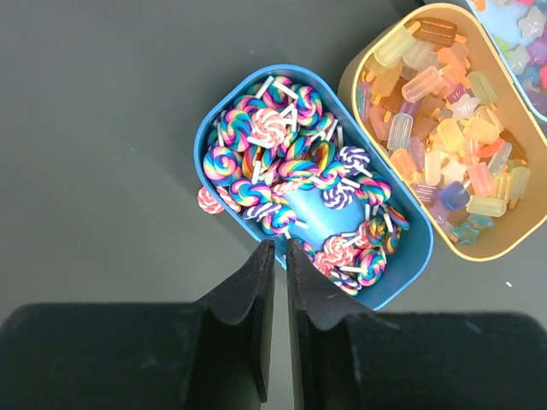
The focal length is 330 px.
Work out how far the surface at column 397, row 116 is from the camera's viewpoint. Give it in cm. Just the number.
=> 24.6
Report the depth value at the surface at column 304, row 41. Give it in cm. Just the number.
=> 24.1
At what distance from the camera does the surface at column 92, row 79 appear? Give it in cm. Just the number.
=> 22.9
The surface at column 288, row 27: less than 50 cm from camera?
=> yes
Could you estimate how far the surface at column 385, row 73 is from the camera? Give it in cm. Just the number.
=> 23.3
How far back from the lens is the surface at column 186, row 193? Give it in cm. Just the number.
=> 25.6
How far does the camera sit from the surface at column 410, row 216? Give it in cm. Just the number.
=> 25.9
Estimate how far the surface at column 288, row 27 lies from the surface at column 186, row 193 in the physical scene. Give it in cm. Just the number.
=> 14.2
